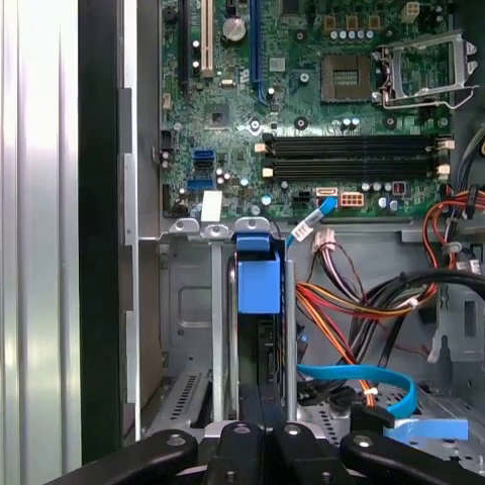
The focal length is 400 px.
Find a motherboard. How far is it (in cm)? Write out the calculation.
Location: (283, 118)
Edges: (161, 110), (450, 110)
Size in the image = 450 - 161 = 289 px
Actual size ≈ 24.6 cm
Distance from the camera = focal length · actual size / size in the image = 400 · 24.6 / 289 = 34.0 cm
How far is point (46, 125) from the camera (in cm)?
36.9
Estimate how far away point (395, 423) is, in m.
0.153
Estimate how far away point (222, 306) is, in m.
0.207
